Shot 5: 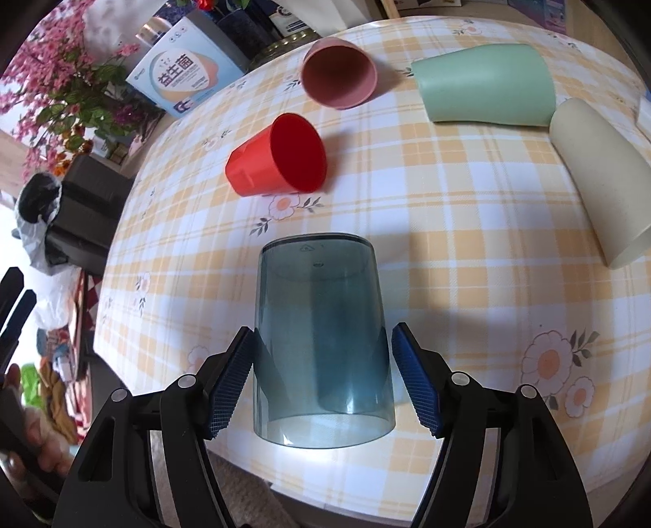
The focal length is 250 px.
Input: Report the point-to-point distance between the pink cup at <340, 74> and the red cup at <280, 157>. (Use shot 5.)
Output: 15 cm
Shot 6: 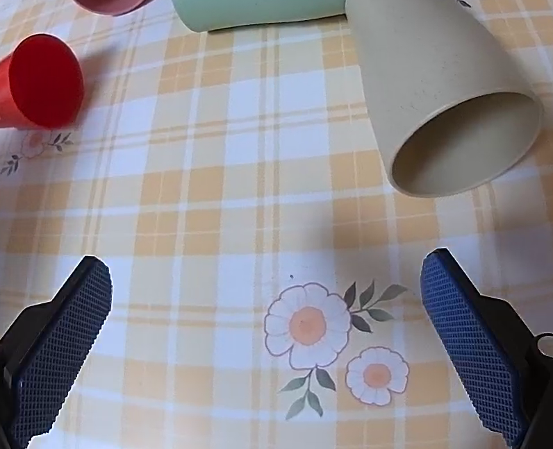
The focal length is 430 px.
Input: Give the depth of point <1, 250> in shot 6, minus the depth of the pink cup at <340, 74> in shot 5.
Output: 4 cm
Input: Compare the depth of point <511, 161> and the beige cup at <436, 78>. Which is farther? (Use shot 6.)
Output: point <511, 161>
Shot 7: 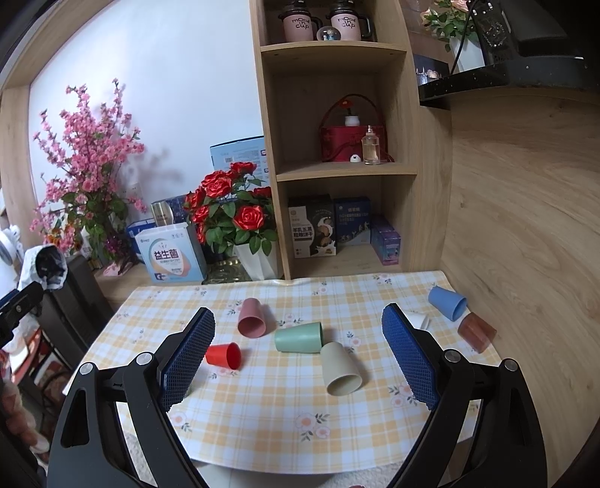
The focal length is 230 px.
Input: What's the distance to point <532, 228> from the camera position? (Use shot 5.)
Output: 12 cm
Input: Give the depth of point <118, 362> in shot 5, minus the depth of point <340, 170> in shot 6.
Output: 8 cm
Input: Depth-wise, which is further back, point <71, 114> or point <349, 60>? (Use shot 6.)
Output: point <71, 114>
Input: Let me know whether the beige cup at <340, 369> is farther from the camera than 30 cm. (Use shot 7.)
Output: yes
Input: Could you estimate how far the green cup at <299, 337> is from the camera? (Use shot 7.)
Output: 48 cm
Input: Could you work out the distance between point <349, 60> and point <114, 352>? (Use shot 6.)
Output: 21 cm
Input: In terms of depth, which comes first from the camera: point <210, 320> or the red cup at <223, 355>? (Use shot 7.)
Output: point <210, 320>
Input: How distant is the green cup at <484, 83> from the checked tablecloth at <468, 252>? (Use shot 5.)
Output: 12 cm
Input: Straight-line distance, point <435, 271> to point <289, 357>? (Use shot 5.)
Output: 10 cm
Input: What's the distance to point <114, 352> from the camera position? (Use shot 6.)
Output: 21 cm
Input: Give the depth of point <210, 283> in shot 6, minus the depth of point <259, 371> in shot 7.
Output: -26 cm
